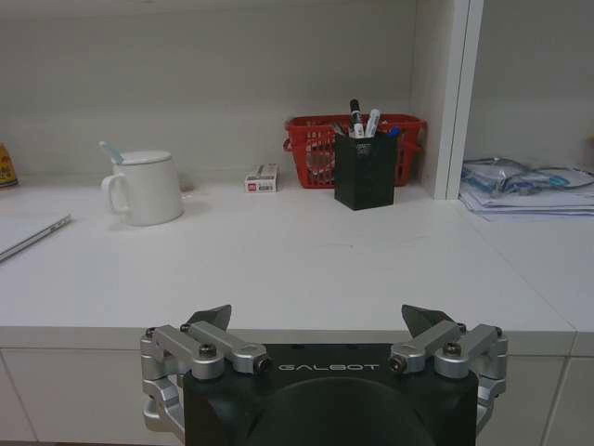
Question: Determine whether the red basket @ x=316, y=150 is positioned at a distance of less than 280mm from the camera.
Answer: no

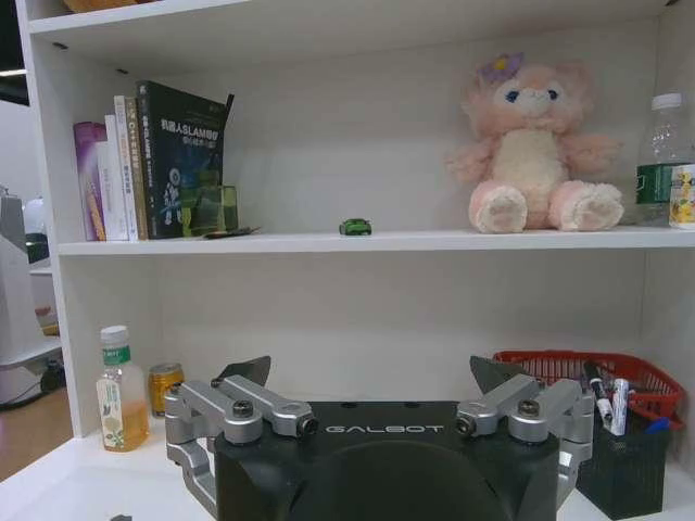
Question: Determine whether the tiny green car @ x=354, y=226 is positioned at a distance of less than 400mm from the camera.
Answer: no

